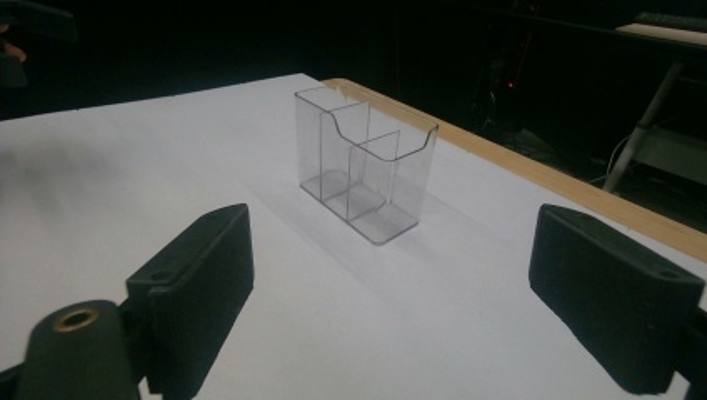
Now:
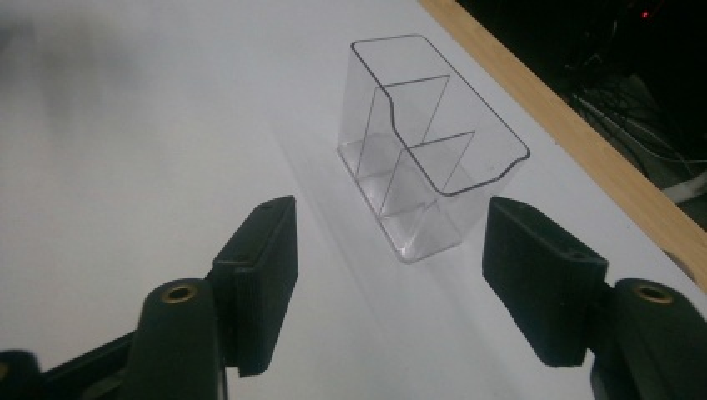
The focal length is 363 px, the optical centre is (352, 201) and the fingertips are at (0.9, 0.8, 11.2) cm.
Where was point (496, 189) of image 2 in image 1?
[426, 156]
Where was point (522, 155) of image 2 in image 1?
[434, 127]
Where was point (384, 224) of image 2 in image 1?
[353, 224]
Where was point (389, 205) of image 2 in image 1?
[353, 211]
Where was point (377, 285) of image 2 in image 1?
[360, 265]
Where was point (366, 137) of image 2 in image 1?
[321, 174]
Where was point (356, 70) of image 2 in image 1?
[302, 111]
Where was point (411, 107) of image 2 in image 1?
[350, 121]
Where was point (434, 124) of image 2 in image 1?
[371, 129]
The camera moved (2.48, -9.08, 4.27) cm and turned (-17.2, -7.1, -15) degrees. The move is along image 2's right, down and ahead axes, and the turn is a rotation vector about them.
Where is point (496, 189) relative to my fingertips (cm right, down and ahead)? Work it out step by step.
Same point in image 1: (426, 156)
Lens distortion: small
Corrected for the turn = (426, 156) rotated by (17.2, 7.1, 15) degrees = (508, 65)
Shift in y = 65 - 189 = -124 px
Pixels from centre = 65 - 201 = -136 px
Depth = (focal length · move down - pixels from centre · move ahead) / shift = (363 · (-9.08) - (-136) · 4.27) / (-124) = (-3296.04 - (-580.72)) / (-124) = -2715.32 / (-124) = 21.9 cm
Right of the camera = (x - centre x) · depth / focal length = (496 - 352) · 21.9 / 363 = 8.7 cm
Down from the camera = (y - centre y) · depth / focal length = (189 - 201) · 21.9 / 363 = -0.7 cm
From the fingertips = (right, down, depth) - fingertips = (8.7, -0.7, 21.9) - (0.9, 0.8, 11.2) = (7.8, -1.5, 10.7) cm
Between the fingers? no
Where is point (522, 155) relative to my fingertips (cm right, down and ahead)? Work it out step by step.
Same point in image 1: (434, 127)
Lens distortion: small
Corrected for the turn = (434, 127) rotated by (17.2, 7.1, 15) degrees = (529, 33)
Shift in y = 33 - 155 = -122 px
Pixels from centre = 33 - 201 = -168 px
Depth = (focal length · move down - pixels from centre · move ahead) / shift = (363 · (-9.08) - (-168) · 4.27) / (-122) = (-3296.04 - (-717.36)) / (-122) = -2578.68 / (-122) = 21.1 cm
Right of the camera = (x - centre x) · depth / focal length = (522 - 352) · 21.1 / 363 = 9.9 cm
Down from the camera = (y - centre y) · depth / focal length = (155 - 201) · 21.1 / 363 = -2.7 cm
From the fingertips = (right, down, depth) - fingertips = (9.9, -2.7, 21.1) - (0.9, 0.8, 11.2) = (9.0, -3.5, 9.9) cm
Between the fingers? no
